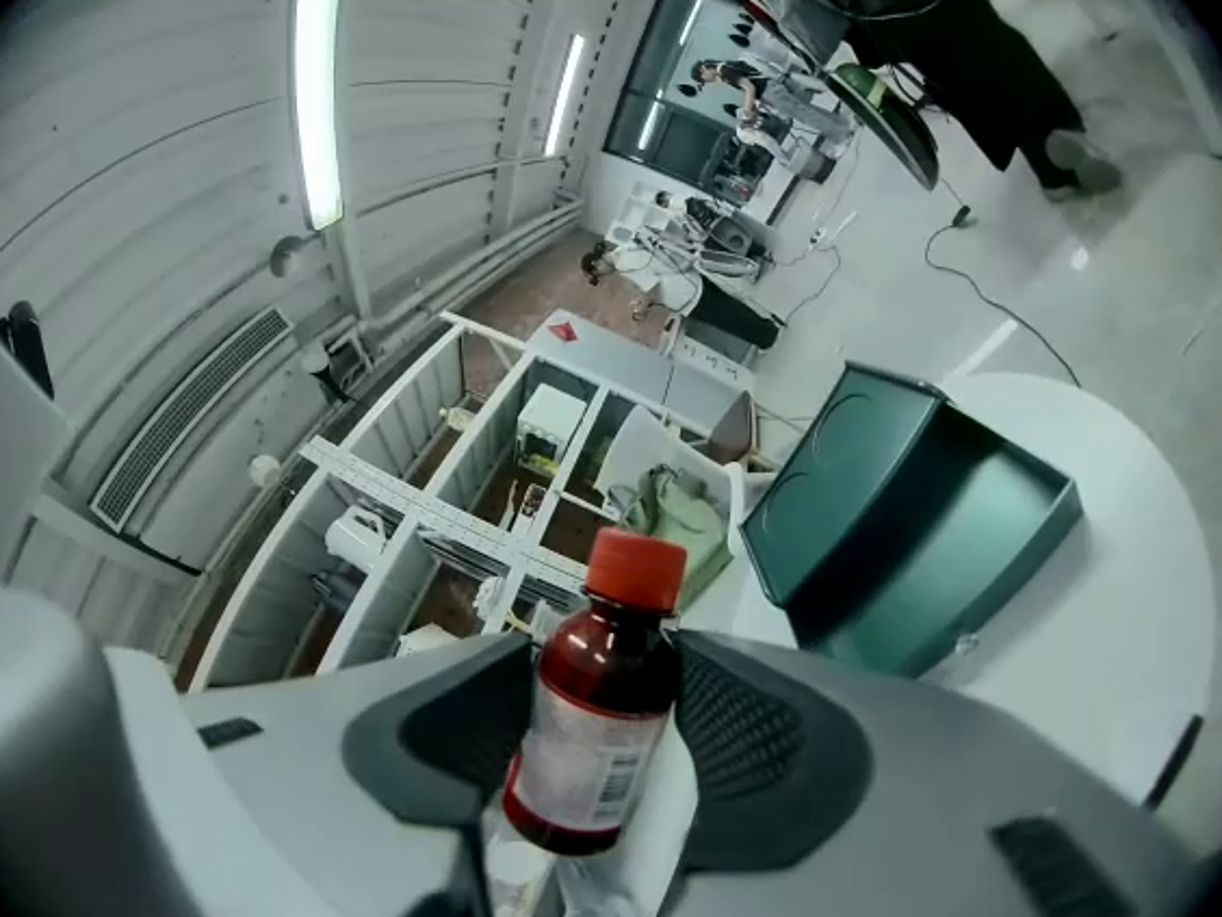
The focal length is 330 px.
To grasp the red cap, the gripper must open about 20 millimeters.
The longest side of the red cap is approximately 29 millimeters.
The camera is separated from the bottle by 87 millimeters.
Measured in 3D, the distance from the red cap at 638,571 to the bottle at 609,668 is 30 millimeters.
Looking through the camera, the red cap is about 94 millimeters away.
